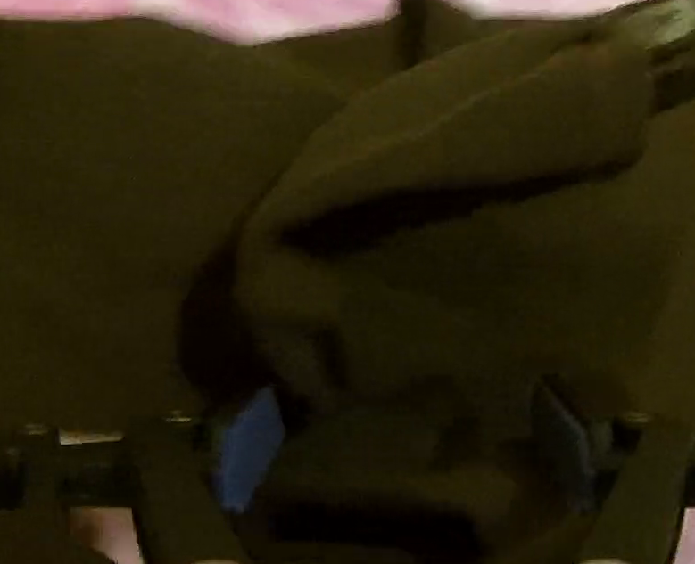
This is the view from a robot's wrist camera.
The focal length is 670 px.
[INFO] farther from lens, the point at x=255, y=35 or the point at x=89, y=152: point at x=255, y=35
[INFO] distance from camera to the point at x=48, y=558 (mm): 61
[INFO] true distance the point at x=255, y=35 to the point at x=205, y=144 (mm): 55
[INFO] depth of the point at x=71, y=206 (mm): 165
